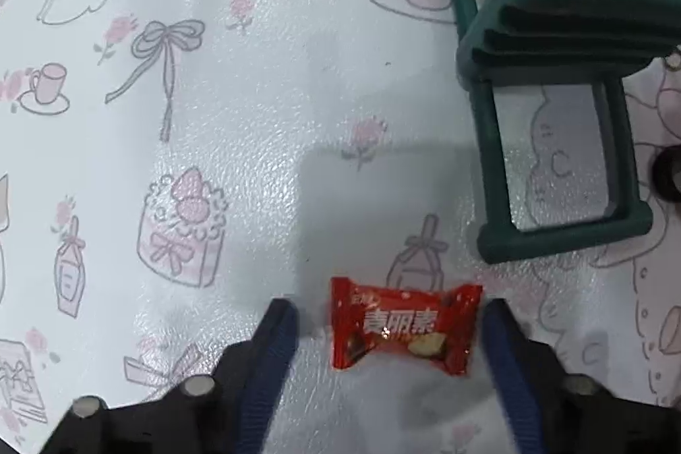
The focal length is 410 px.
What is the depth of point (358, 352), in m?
0.114
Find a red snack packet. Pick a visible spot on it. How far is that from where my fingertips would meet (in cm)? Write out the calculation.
Where the fingertips would meet: at (388, 307), depth: about 13.1 cm
Red snack packet: at (432, 327), depth: about 11.1 cm
Forward = object depth - fingertip depth = 11.1 - 13.1 = -2.0 cm
Right of the fingertips: about 1.3 cm
Down from the fingertips: about 0.1 cm
Total distance = sqrt(forward^2 + right^2 + down^2) = sqrt((-2.0)^2 + 1.3^2 + 0.1^2) = 2.4 cm
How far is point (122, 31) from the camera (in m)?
0.120
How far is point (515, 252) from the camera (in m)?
0.116
